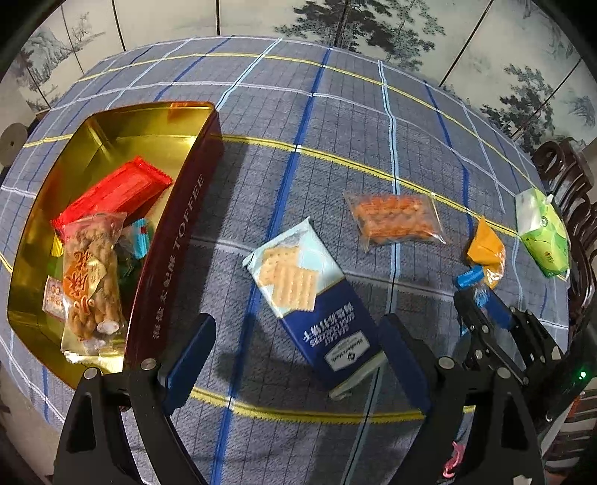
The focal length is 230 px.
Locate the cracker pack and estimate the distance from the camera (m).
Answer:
[313,299], 0.147 m

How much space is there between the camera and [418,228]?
17.2cm

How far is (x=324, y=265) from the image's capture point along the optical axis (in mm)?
155

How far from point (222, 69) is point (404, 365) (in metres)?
0.40

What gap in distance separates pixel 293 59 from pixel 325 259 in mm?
342

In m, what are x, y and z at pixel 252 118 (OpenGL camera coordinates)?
(-0.049, 0.145, -0.213)

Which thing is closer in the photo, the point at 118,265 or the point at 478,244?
the point at 118,265

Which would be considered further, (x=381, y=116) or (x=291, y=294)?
(x=381, y=116)

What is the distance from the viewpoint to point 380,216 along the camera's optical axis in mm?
171

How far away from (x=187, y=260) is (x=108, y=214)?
0.240 feet

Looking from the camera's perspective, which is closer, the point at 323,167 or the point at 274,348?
the point at 274,348

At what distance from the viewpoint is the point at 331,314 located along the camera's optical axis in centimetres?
14.5

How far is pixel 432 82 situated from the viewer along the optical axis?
2.158ft

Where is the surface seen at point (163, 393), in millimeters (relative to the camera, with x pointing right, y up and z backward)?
(-46, -48, -58)

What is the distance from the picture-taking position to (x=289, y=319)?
5.56 inches

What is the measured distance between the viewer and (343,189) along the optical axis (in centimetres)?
19.7

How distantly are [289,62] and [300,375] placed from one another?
406 millimetres

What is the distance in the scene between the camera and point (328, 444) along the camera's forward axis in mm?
127
